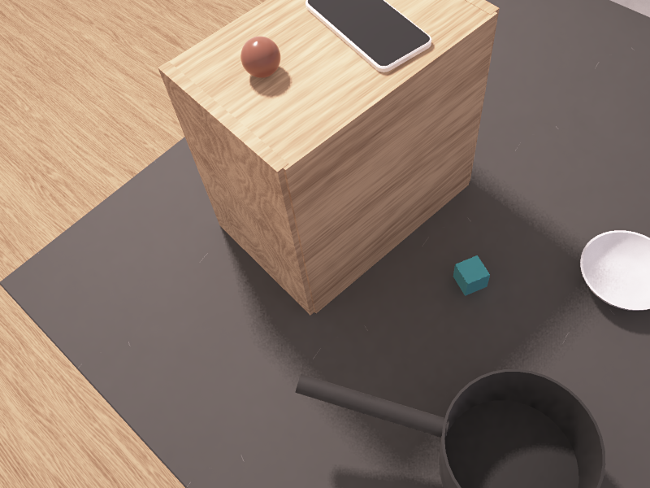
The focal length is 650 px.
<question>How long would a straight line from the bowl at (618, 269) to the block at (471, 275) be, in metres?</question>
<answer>0.208 metres</answer>
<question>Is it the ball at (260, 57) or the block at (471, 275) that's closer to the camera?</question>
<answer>the ball</answer>
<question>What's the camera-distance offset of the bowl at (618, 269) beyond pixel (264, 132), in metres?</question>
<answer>0.231 metres</answer>
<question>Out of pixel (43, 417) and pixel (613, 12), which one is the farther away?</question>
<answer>pixel (43, 417)</answer>
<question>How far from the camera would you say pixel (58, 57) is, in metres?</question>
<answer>2.659 metres</answer>
